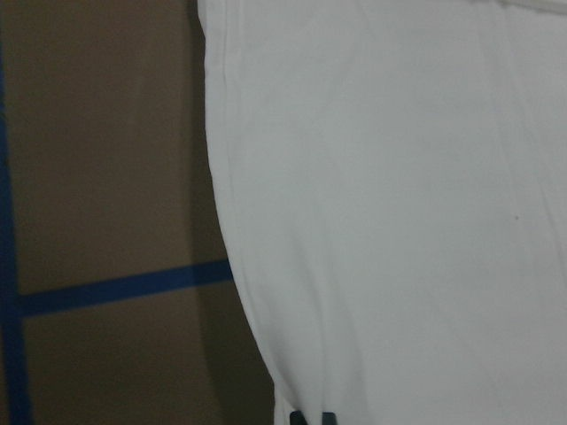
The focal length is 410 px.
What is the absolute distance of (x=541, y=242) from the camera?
22.6 cm

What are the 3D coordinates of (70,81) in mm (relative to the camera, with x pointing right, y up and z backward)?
(-113, 71, -218)

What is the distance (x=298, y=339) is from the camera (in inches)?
7.19

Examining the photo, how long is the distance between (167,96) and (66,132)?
0.179 ft

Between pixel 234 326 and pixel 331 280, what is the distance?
53 mm

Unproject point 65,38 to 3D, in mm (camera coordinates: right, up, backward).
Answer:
(-119, 96, -223)

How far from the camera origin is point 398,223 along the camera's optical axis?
221 mm

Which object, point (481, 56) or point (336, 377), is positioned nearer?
point (336, 377)

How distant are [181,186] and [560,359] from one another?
218 millimetres

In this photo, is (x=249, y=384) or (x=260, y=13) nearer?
(x=249, y=384)

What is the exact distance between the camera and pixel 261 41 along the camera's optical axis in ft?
0.761

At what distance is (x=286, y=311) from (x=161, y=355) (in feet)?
0.210

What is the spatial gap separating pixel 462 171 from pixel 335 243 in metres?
0.085

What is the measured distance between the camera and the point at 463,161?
230 mm

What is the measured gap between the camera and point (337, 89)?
0.230 metres

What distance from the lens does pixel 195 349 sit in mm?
198

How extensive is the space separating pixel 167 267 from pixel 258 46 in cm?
13.1

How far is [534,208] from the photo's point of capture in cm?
22.8

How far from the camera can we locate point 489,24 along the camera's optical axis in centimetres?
24.7

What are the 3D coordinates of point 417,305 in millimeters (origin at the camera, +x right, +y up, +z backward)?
(70, -47, -215)

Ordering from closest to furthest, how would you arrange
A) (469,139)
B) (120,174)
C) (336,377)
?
(336,377)
(120,174)
(469,139)

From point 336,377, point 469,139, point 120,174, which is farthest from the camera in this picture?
point 469,139

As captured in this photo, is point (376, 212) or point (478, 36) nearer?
point (376, 212)
